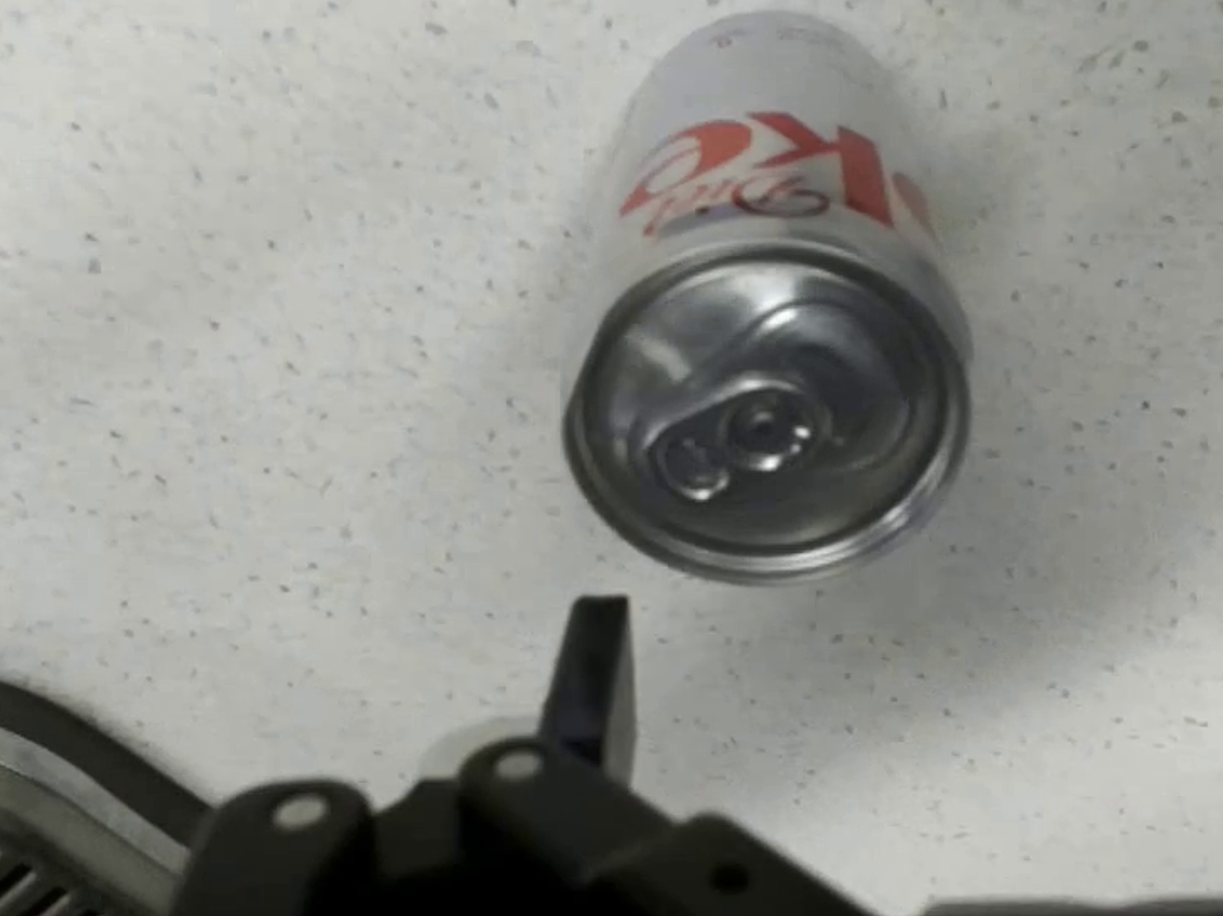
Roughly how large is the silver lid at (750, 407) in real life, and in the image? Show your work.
Physical span ~ 5.1 cm
Edge pixels: (600, 335), (936, 496)
Span in pixels = sqrt((936 - 600)**2 + (496 - 335)**2) = 373 px
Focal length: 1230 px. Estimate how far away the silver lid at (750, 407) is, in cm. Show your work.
Depth = focal length * physical span / span in pixels = 1230 * 5.1 / 373 = 16.8 cm
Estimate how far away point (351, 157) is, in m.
0.25
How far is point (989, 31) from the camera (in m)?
0.23
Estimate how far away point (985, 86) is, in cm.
23.8
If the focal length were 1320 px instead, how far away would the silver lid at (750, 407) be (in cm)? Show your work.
Depth = focal length * physical span / span in pixels = 1320 * 5.1 / 373 = 18.0 cm
